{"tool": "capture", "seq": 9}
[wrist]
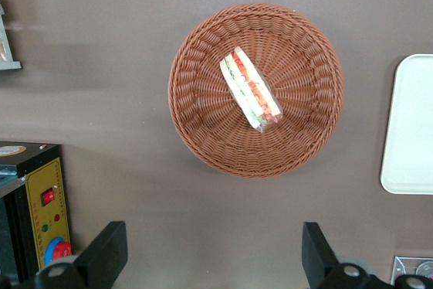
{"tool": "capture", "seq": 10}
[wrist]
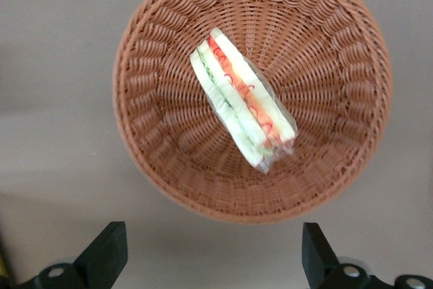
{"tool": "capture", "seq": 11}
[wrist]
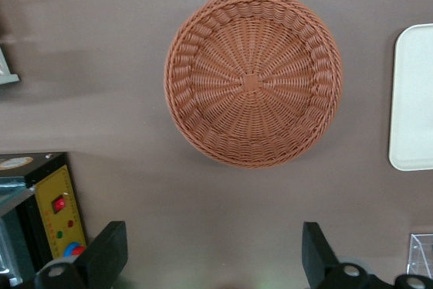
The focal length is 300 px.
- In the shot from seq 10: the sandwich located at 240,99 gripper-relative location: Right: 1.4 centimetres / up: 6.2 centimetres / forward: 11.5 centimetres
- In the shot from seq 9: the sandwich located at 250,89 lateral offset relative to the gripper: Right: 3.1 centimetres
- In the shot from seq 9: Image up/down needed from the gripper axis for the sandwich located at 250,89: Up
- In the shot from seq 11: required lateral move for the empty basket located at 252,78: Right
